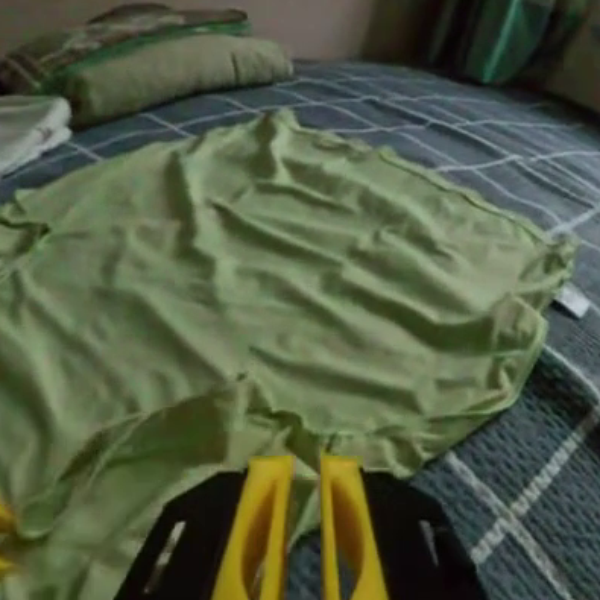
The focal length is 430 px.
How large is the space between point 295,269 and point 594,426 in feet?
1.19

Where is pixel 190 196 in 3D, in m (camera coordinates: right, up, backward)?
(-0.147, 0.147, -0.597)

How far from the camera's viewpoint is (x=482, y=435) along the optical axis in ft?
1.15

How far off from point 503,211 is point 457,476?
0.53 meters

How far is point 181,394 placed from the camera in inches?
13.64

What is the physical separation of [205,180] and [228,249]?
0.674ft

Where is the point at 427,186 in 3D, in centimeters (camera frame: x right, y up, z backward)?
(20.8, 20.2, -72.4)

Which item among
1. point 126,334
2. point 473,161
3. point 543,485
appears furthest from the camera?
point 473,161

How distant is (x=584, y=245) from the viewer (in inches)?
26.98

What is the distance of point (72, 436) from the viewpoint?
30.5 cm

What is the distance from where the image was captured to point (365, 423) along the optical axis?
0.34 metres

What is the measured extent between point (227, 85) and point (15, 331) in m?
0.97

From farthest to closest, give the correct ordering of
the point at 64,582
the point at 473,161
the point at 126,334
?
the point at 473,161 > the point at 126,334 > the point at 64,582

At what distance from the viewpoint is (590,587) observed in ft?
0.81

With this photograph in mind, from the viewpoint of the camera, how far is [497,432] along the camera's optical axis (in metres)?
0.35

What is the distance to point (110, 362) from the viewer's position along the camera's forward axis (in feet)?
1.21

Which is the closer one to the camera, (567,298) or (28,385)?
(28,385)

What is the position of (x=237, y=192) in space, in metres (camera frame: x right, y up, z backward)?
(-0.089, 0.159, -0.635)

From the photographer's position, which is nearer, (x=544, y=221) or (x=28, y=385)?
(x=28, y=385)

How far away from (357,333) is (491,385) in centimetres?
14.1

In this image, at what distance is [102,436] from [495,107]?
1.67 m

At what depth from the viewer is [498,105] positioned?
4.949ft

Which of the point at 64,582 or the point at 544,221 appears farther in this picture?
the point at 544,221
